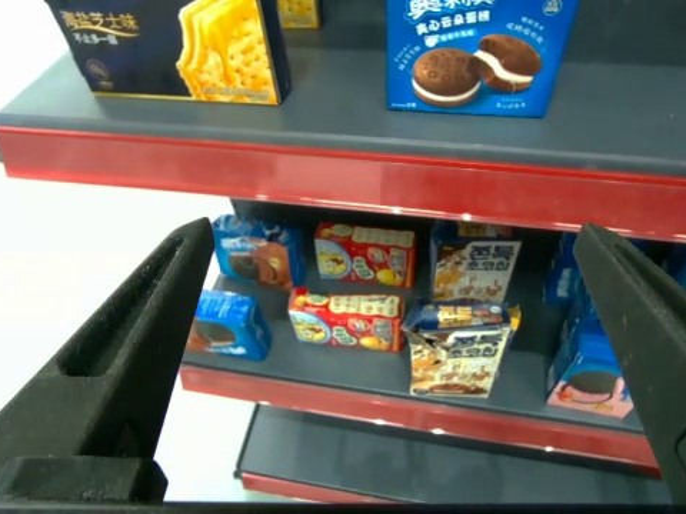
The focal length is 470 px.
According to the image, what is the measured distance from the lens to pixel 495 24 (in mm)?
263

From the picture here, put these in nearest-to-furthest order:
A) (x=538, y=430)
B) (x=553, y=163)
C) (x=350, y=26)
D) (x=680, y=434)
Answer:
1. (x=680, y=434)
2. (x=553, y=163)
3. (x=350, y=26)
4. (x=538, y=430)

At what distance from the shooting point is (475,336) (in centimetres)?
48.9

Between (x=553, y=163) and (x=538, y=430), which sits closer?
(x=553, y=163)

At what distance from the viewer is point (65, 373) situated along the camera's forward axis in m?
0.08

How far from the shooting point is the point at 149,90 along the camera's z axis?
0.34 metres

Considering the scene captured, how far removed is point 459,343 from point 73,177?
1.273 feet

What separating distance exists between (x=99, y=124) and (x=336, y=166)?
17.5cm

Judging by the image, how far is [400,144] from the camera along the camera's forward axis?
0.29m

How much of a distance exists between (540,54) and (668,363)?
0.770 ft

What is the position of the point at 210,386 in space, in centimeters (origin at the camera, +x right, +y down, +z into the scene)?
(-18.6, 18.1, 65.4)

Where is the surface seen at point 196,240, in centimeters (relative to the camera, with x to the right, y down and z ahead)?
(-3.6, -0.4, 11.5)

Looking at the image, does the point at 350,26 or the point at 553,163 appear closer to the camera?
the point at 553,163

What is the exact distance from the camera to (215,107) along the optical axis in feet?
1.10

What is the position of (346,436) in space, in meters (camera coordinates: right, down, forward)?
(0.005, 0.350, 0.905)

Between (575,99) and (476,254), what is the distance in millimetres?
274

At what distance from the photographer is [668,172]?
26.5 centimetres

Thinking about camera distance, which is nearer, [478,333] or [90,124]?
[90,124]

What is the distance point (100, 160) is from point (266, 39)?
151 millimetres

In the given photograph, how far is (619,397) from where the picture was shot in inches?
20.09

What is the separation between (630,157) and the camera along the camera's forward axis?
268mm

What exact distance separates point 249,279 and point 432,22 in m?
0.51

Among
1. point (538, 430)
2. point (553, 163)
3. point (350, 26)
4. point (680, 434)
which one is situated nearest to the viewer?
point (680, 434)
